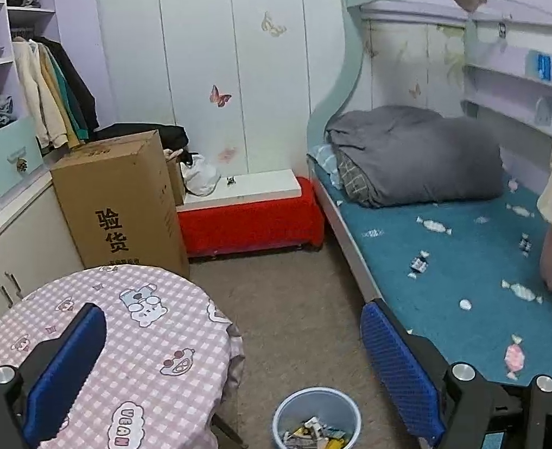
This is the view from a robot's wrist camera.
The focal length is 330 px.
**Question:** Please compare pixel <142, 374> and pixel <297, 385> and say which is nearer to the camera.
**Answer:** Pixel <142, 374>

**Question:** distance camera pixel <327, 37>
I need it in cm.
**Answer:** 169 centimetres

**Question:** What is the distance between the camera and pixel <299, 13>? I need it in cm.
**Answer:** 161 centimetres

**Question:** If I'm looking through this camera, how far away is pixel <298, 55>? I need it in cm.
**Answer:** 173 centimetres

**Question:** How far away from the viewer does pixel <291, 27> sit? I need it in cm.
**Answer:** 165 centimetres

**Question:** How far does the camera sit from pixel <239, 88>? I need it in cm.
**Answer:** 179 centimetres

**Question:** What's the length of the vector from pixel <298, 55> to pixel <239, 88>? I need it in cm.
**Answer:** 39 centimetres

